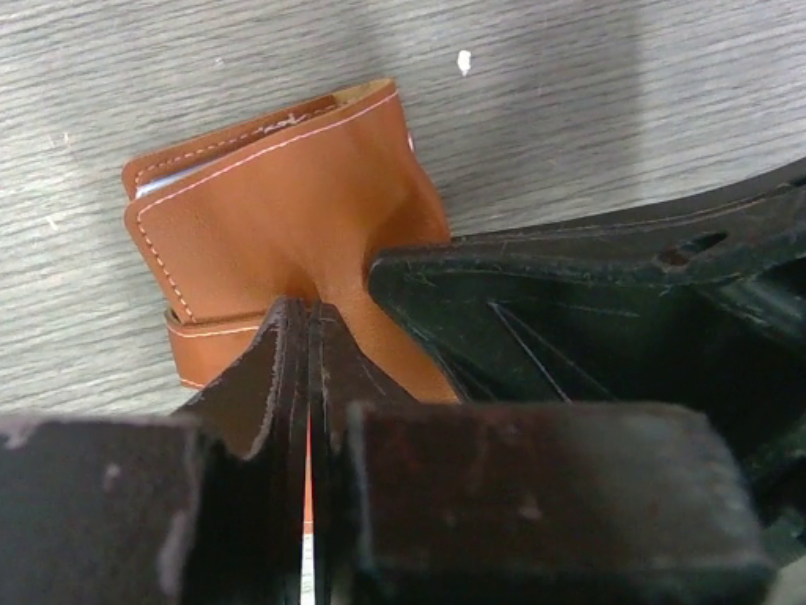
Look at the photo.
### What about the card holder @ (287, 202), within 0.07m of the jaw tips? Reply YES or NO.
YES

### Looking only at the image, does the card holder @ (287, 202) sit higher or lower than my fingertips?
higher

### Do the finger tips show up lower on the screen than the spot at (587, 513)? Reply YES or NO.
NO

